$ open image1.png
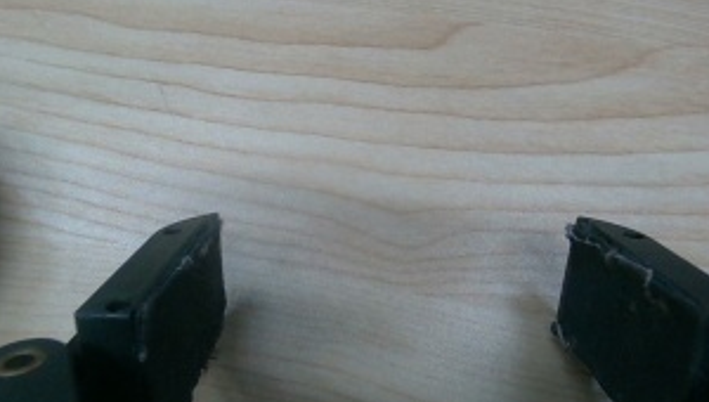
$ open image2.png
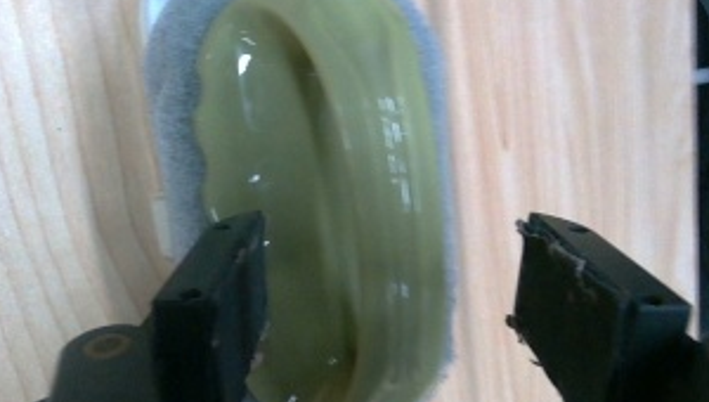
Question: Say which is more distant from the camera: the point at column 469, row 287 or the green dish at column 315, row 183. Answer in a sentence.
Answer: When the point at column 469, row 287 and the green dish at column 315, row 183 are compared by camera distance, the farther is the point at column 469, row 287.

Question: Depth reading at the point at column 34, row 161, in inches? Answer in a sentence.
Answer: The photo places the point at column 34, row 161 at a depth of 5.2 in.

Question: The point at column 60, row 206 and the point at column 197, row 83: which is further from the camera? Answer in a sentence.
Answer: In this photo, of the point at column 60, row 206 and the point at column 197, row 83, the more distant one is the point at column 60, row 206.

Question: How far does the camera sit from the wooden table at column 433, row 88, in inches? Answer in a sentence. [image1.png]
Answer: Measured from the camera, the wooden table at column 433, row 88 is 5.9 in away.

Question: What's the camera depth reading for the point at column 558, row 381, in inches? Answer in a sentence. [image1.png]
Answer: The point at column 558, row 381 is at a depth of 4.6 in.

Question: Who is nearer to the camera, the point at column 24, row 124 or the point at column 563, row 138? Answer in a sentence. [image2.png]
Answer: Of the point at column 563, row 138 and the point at column 24, row 124, the one nearer the lens is the point at column 24, row 124.

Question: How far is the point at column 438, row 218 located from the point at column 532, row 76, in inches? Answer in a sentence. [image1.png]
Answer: The estimated distance from the point at column 532, row 76 to the point at column 438, row 218 is 2.2 in.

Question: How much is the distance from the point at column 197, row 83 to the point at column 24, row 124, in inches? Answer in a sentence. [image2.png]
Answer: Measured point to point, the point at column 197, row 83 and the point at column 24, row 124 are 2.3 in apart.

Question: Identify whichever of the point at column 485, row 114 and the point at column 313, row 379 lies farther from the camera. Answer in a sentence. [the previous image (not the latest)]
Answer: Between the point at column 485, row 114 and the point at column 313, row 379, the greater distance from the camera belongs to the point at column 485, row 114.

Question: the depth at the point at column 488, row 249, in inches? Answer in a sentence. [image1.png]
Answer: Seen from the camera, the point at column 488, row 249 lies at a depth of 5.1 in.

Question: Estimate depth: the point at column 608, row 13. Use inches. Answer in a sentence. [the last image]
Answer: Seen from the camera, the point at column 608, row 13 lies at a depth of 11.0 in.

